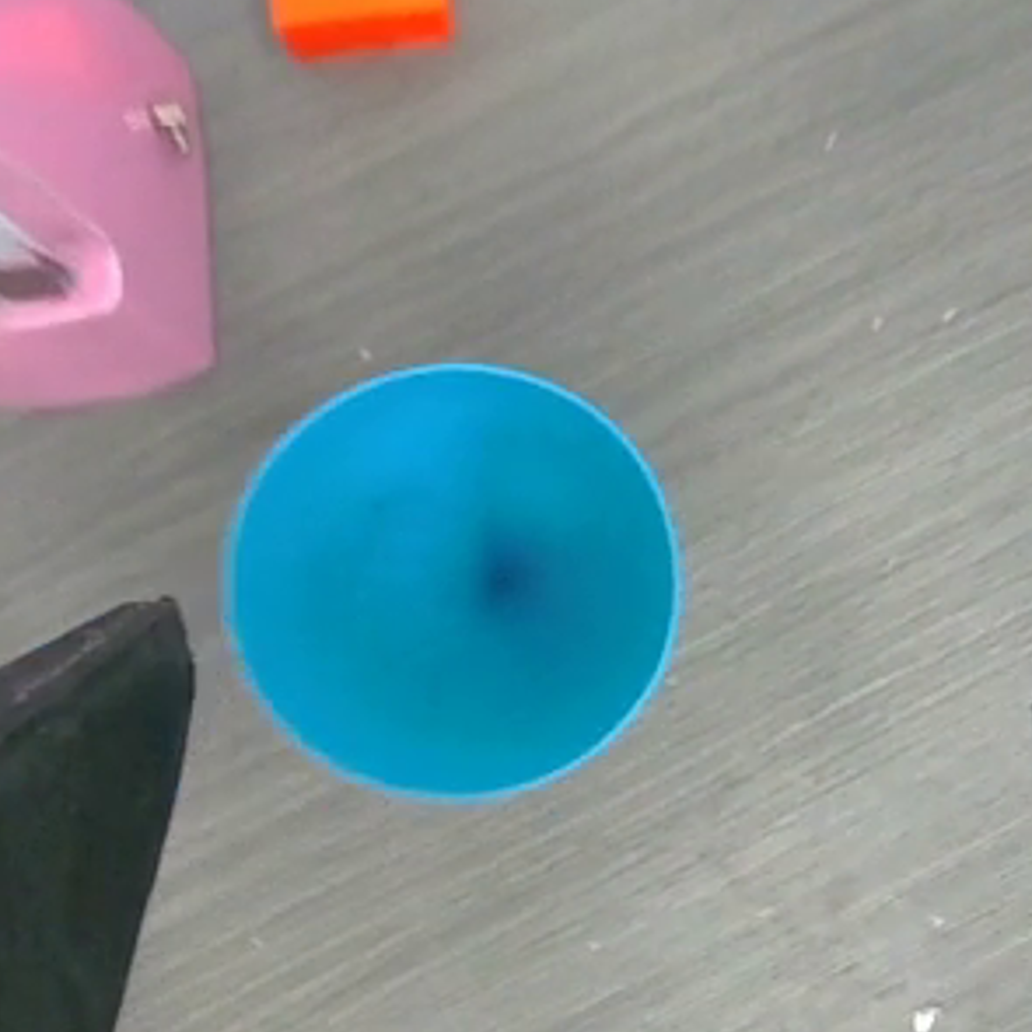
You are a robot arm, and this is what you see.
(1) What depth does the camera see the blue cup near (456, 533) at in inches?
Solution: 14.3
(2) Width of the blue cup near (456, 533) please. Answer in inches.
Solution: 3.4
